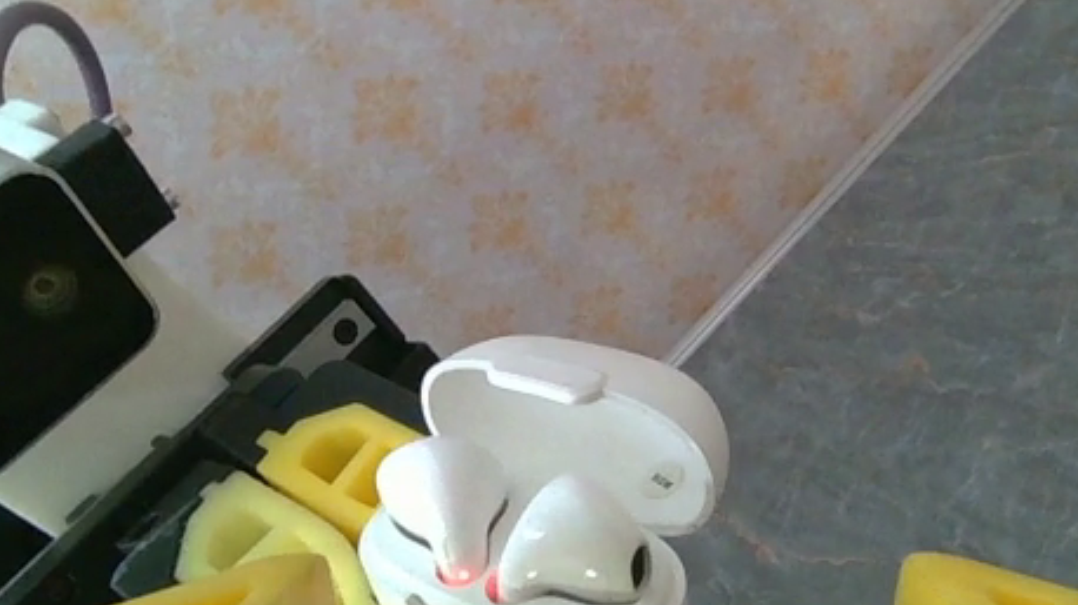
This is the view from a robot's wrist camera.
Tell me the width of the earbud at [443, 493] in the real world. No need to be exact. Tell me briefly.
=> roughly 14mm
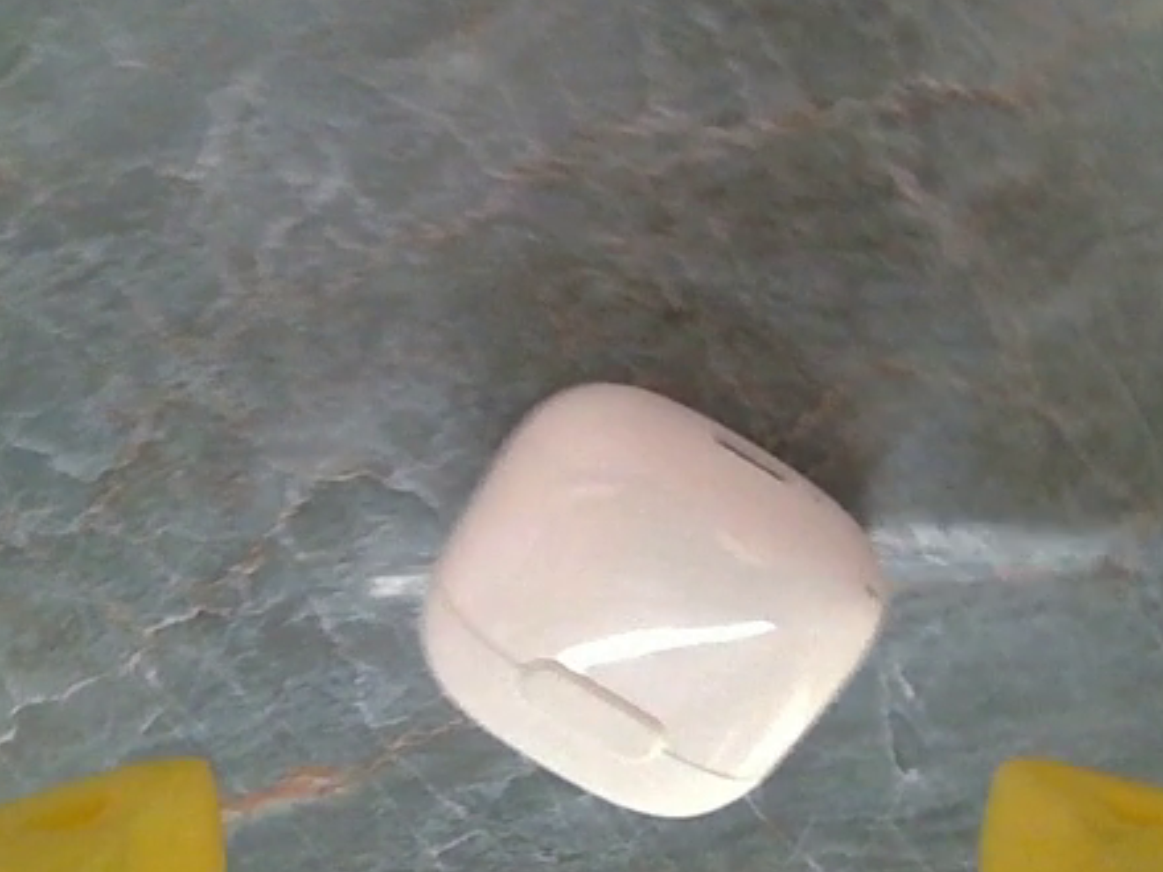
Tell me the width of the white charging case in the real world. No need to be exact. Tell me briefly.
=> roughly 44mm
